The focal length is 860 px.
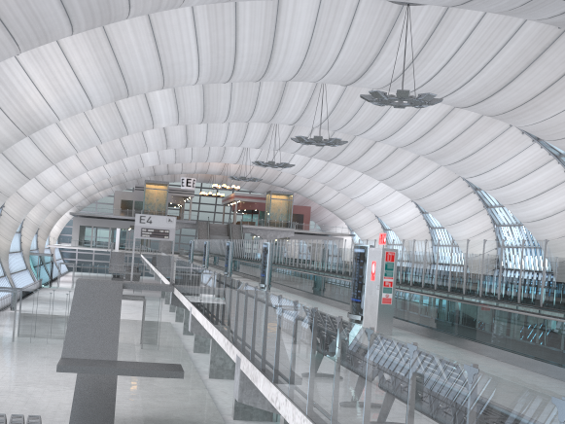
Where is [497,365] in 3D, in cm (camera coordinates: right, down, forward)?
(350, 250, 1416)

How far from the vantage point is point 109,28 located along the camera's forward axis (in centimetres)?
4218

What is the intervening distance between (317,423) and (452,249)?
14464 millimetres

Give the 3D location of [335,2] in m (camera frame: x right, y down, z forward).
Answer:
(2.63, -10.36, 43.26)

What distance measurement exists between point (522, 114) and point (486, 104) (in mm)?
2214

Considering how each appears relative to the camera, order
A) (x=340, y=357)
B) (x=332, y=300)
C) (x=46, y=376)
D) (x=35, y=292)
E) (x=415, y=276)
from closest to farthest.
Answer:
(x=340, y=357)
(x=415, y=276)
(x=332, y=300)
(x=46, y=376)
(x=35, y=292)

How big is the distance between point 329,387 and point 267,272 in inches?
1007

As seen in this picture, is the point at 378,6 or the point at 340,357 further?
the point at 378,6

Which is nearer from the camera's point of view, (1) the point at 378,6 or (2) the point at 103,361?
(2) the point at 103,361

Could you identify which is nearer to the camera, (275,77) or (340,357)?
(340,357)

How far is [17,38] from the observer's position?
96.2ft

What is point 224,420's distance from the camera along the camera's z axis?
32834 mm

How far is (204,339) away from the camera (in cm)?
5288

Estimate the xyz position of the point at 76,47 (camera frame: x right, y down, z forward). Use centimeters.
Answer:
(-1018, -813, 4249)

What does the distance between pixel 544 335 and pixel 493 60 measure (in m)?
35.8

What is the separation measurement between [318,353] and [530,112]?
4639 cm

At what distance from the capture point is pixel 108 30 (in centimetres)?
4227

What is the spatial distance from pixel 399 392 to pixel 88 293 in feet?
83.3

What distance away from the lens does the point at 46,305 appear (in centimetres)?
5078

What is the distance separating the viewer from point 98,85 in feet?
150

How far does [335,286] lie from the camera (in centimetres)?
2708

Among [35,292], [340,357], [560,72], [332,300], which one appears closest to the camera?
[340,357]

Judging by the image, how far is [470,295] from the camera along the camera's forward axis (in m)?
19.8
